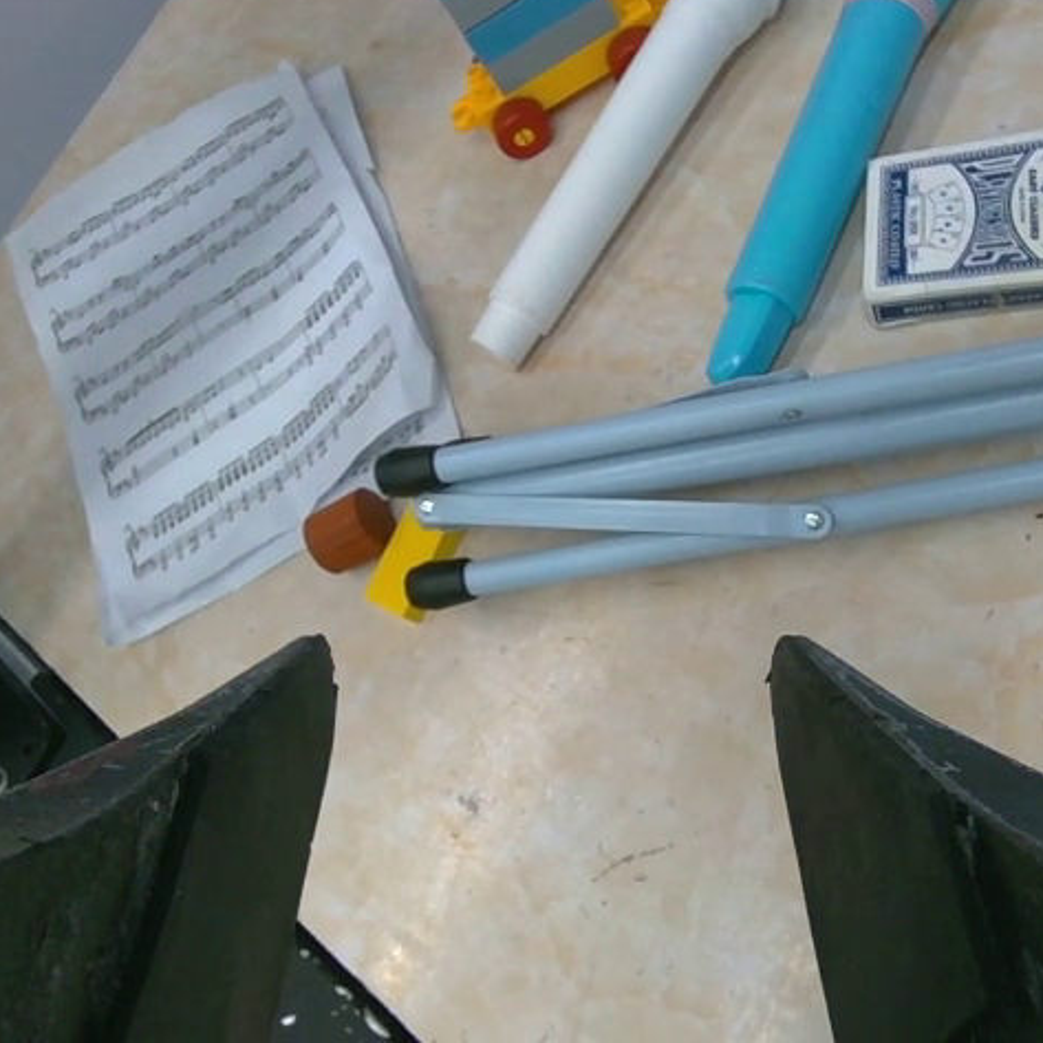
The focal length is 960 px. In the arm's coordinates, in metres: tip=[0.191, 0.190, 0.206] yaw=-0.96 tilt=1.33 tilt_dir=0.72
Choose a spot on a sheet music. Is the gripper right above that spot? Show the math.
Sheet music: at (217, 294)
Where the gripper would land: (808, 816)
Offset right in the picture ≈ -0.290 m
Offset up in the picture ≈ 0.288 m
Picture right, in the arm's axes = (cos(yaw), sin(yaw)) = (cos(-0.96), sin(-0.96)) = (0.574, -0.819)
Picture up, in the arm's axes = (-sin(yaw), cos(yaw)) = (0.819, 0.574)
Move = offset right * picture right + offset up * picture up = -0.290 * (0.574, -0.819) + 0.288 * (0.819, 0.574) = (0.069, 0.403) m
New position = tip + move = (0.191, 0.190) + (0.069, 0.403) = (0.260, 0.593) m
Distance to move = sqrt(0.069^2 + 0.403^2) = 0.409 m
Lined up (within 0.02 m)? 0.409 >= 0.02, so no
